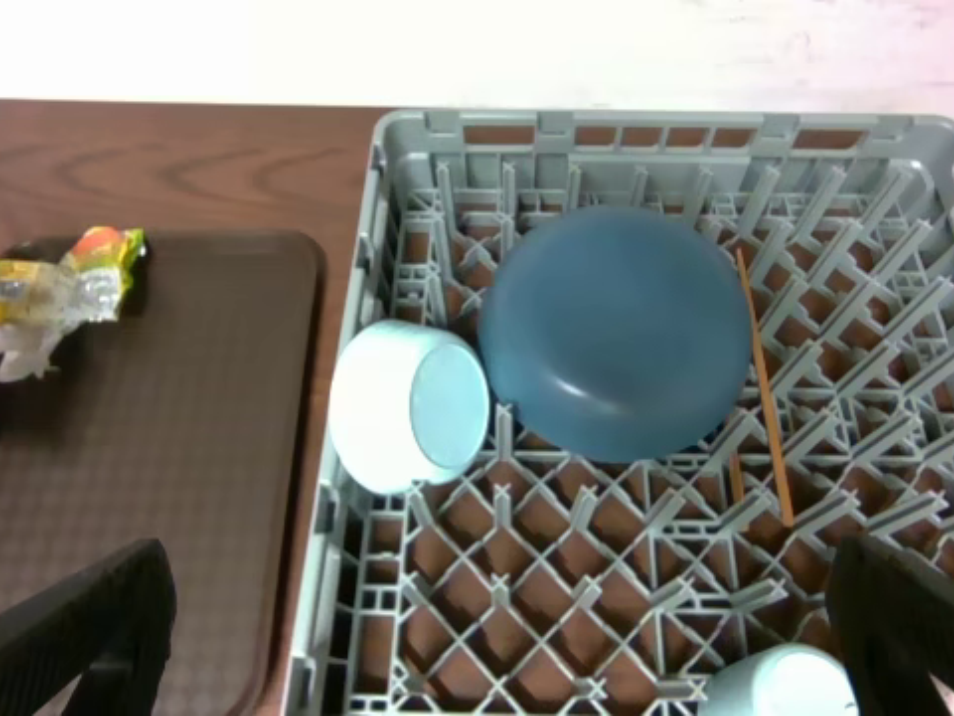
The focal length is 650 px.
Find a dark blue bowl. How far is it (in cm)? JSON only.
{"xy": [615, 317], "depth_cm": 43.3}
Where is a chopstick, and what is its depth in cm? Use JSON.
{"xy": [788, 520], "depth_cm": 45.1}
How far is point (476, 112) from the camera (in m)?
0.541
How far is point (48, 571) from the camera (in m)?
0.461
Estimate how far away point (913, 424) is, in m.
0.483
